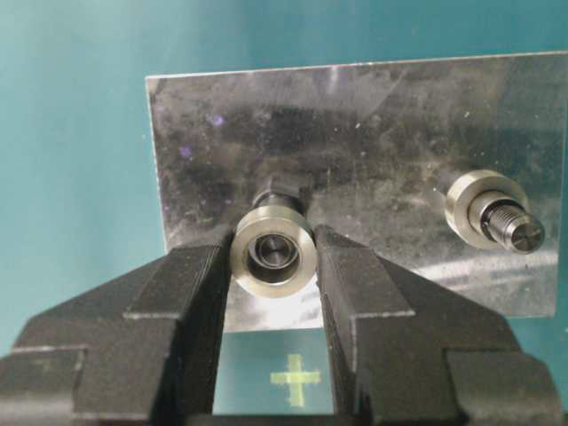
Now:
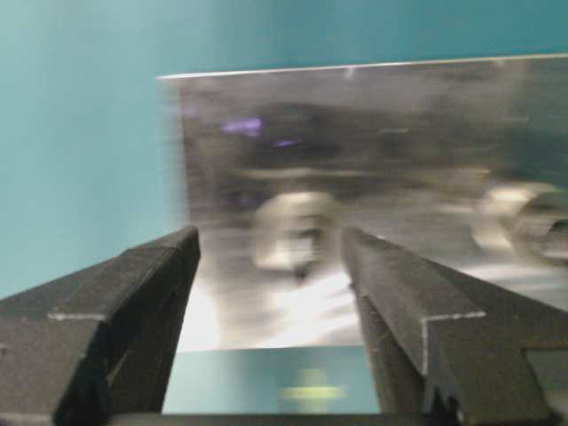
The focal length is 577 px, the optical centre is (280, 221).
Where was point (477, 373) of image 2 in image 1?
on the gripper
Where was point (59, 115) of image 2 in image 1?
[56, 113]
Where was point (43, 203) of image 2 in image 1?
[40, 197]
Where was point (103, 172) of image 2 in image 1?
[97, 167]
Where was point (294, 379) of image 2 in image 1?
[279, 364]
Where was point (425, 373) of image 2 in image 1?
on the gripper
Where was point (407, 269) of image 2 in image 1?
on the gripper
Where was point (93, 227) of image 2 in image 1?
[88, 220]
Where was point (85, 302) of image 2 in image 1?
on the gripper
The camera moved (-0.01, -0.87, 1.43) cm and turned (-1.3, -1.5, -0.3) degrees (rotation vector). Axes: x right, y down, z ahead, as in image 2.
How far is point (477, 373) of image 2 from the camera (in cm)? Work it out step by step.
Same point in image 1: it moves with the camera, so can't triangulate
Depth by eye ≈ 7.8 cm
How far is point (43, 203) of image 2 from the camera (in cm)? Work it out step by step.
Same point in image 1: (40, 197)
Lens distortion: small
Without the rotation = (40, 197) rotated by (1.3, 1.5, 0.3) degrees = (57, 183)
Parallax in y = 183 − 203 = -20 px
Pixels from centre = 183 − 221 = -38 px
Depth = (focal length × move down − pixels from centre × move ahead) ÷ parallax = (577 × (-0.87) − (-38) × 1.43) ÷ (-20) = (-501.99 − (-54.34)) ÷ (-20) = -447.65 ÷ (-20) = 22.4 cm
